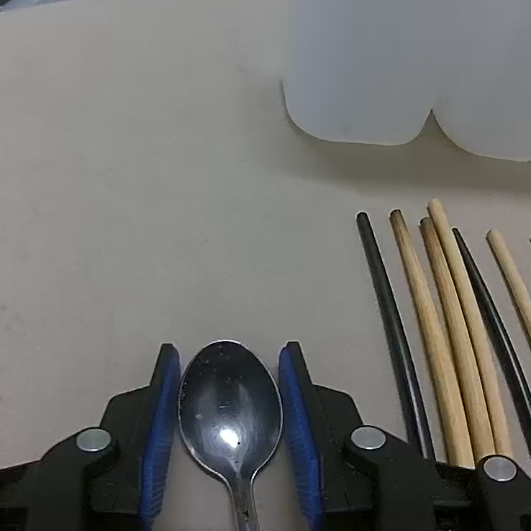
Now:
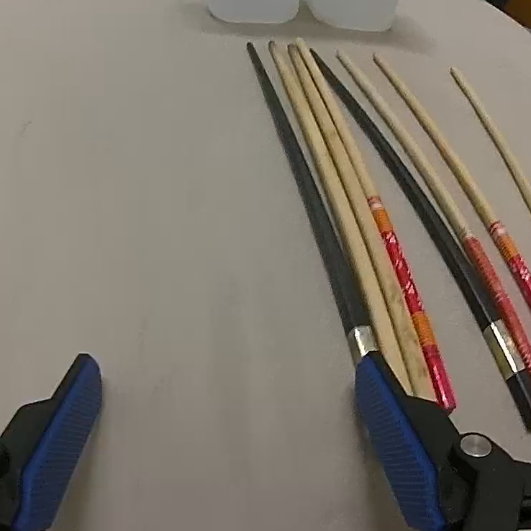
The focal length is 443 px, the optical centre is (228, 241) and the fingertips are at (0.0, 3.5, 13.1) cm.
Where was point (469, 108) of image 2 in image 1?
out of view
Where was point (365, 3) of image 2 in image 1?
[522, 128]
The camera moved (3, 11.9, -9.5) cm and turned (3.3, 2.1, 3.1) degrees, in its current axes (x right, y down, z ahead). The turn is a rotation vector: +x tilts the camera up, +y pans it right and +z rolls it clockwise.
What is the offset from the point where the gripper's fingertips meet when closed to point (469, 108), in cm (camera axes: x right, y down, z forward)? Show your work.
In image 1: out of view, so can't triangulate
Estimated depth: about 23.0 cm
Right of the camera: about 14.6 cm
Down from the camera: about -8.1 cm
From the fingertips = (right, down, depth) - fingertips = (14.6, -8.1, 23.0) - (0.0, 3.5, 13.1) = (14.6, -11.6, 9.9) cm
Would the fingertips close on that exact spot? no
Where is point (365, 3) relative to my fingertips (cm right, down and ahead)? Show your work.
In image 1: (522, 128)
Lens distortion: too large to triangulate
Estimated depth: about 27.1 cm
Right of the camera: about 9.8 cm
Down from the camera: about -17.0 cm
From the fingertips = (right, down, depth) - fingertips = (9.8, -17.0, 27.1) - (0.0, 3.5, 13.1) = (9.8, -20.5, 14.0) cm
Would the fingertips close on that exact spot? no
